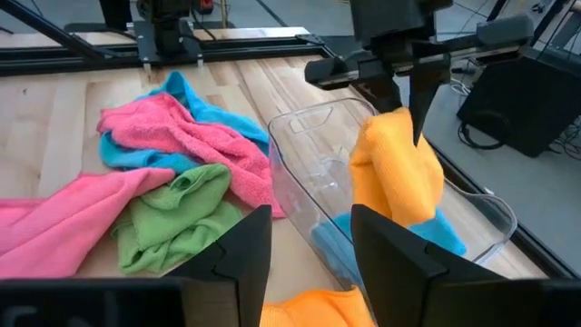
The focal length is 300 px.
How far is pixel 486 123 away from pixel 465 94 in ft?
2.140

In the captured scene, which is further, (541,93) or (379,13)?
(541,93)

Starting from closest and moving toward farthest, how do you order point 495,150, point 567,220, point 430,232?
point 430,232
point 567,220
point 495,150

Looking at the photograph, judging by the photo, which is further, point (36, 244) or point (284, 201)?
point (284, 201)

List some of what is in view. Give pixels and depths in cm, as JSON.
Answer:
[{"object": "folded blue towel", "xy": [445, 238], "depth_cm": 34.5}]

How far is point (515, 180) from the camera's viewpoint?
186.7 cm

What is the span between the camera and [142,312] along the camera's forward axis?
35mm

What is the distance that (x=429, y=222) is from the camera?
357 millimetres

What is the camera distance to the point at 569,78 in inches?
66.03

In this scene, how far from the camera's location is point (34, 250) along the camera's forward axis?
281 mm

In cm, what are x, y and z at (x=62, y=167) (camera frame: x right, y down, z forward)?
(-30.8, 0.3, 39.7)

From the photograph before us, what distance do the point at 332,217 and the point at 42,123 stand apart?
1.531ft

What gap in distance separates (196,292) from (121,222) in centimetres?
33.5

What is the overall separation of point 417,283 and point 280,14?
3.777 metres

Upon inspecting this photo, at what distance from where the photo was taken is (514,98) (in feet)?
6.199

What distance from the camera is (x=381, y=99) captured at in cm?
27.5

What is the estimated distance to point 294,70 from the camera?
68.9cm

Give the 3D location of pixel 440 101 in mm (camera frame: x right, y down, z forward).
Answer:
(1296, -545, 2477)
